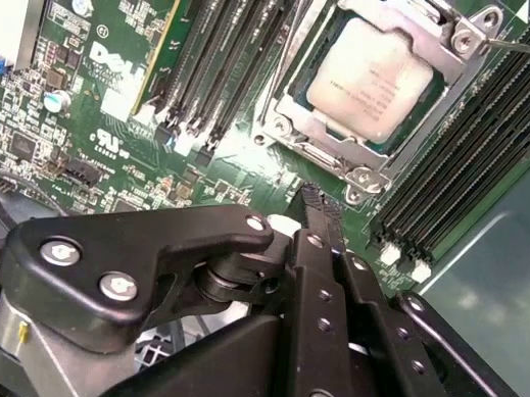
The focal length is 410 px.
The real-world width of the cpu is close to 0.044 m.
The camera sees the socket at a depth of 0.167 m.
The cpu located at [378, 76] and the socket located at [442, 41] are 0.030 m apart.
